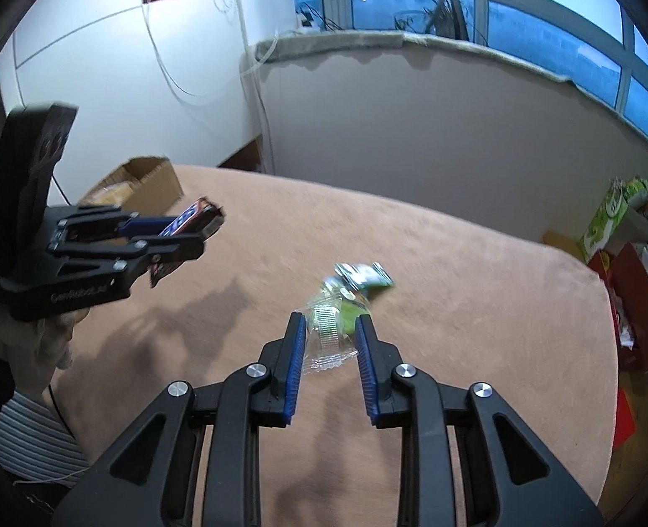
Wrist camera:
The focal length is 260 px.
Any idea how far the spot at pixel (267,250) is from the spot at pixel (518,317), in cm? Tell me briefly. 24.7 centimeters
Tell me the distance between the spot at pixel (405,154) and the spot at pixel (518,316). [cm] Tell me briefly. Just about 56.9 centimeters.
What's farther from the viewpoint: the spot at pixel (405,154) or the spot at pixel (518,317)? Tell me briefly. My answer is the spot at pixel (405,154).
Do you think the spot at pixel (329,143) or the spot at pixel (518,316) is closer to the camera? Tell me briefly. The spot at pixel (518,316) is in front.
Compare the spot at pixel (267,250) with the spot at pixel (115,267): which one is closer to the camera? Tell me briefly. The spot at pixel (115,267), it seems.
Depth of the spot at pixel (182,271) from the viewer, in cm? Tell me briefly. 24.3 centimeters from the camera.
